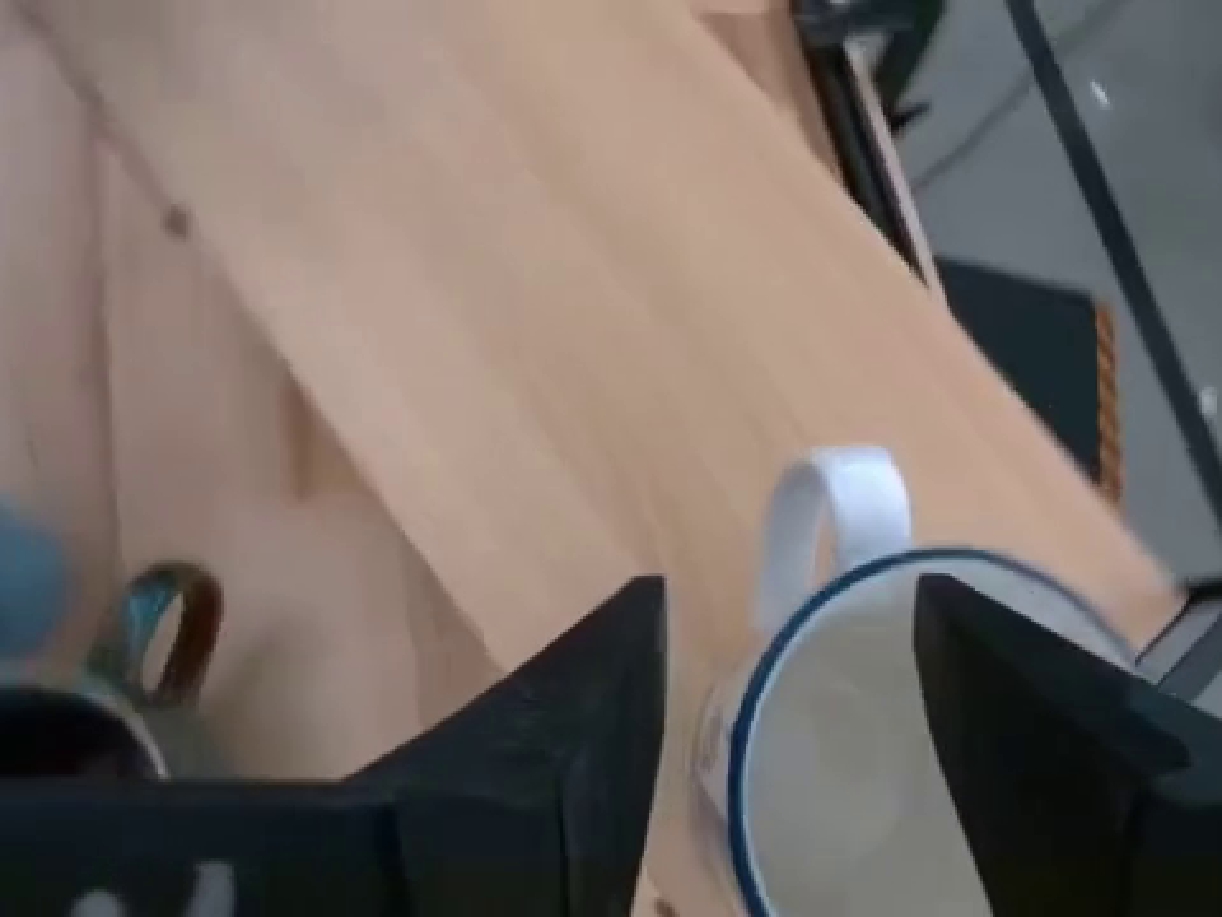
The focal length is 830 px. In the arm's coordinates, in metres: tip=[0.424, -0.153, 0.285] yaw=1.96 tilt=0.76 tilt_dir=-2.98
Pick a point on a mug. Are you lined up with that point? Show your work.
Mug: pixel (11, 724)
Spot straight below the gripper: (650, 703)
Gap right in the picture ~ -0.192 m
Gap up in the picture ~ -0.007 m
Picture right, in the arm's axes = (cos(yaw), sin(yaw)) = (cos(1.96), sin(1.96)) = (-0.379, 0.925)
Picture up, in the arm's axes = (-sin(yaw), cos(yaw)) = (-0.925, -0.379)
Move = gap right * picture right + gap up * picture up = -0.192 * (-0.379, 0.925) + (-0.007) * (-0.925, -0.379) = (0.079, -0.175) m
Goal = tip + move = (0.424, -0.153) + (0.079, -0.175) = (0.503, -0.328) m
Length of the move = sqrt(0.079**2 + (-0.175)**2) = 0.192 m
Lined up (within 0.02 m)? 0.192 >= 0.02, so no
